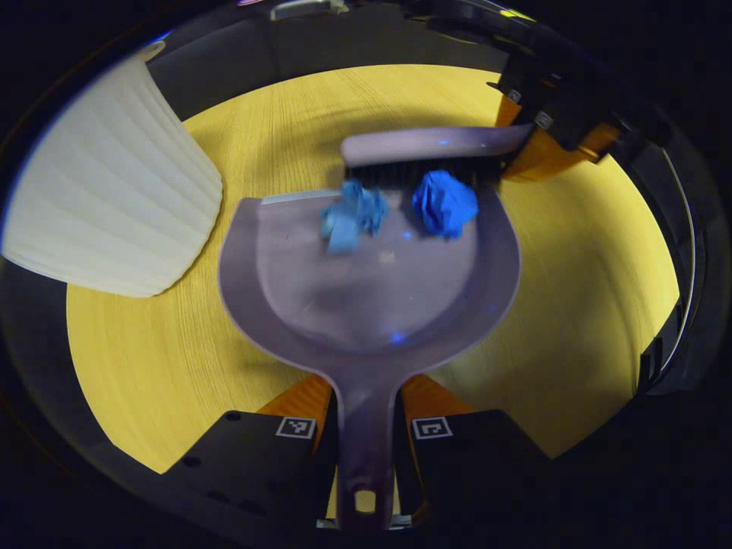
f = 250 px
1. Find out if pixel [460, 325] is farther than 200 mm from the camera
no
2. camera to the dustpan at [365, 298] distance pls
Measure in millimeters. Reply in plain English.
The camera is separated from the dustpan at [365, 298] by 167 mm.
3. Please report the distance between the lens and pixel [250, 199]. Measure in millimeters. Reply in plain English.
The camera depth at pixel [250, 199] is 177 mm.
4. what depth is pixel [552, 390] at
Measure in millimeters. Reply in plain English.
Pixel [552, 390] lies at roughly 150 mm from the camera.
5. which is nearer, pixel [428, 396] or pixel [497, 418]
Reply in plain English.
Of pixel [497, 418] and pixel [428, 396], the one nearer the lens is pixel [497, 418].
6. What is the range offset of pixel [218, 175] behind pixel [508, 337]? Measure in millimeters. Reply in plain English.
Pixel [218, 175] is farther from the camera than pixel [508, 337] by 49 mm.
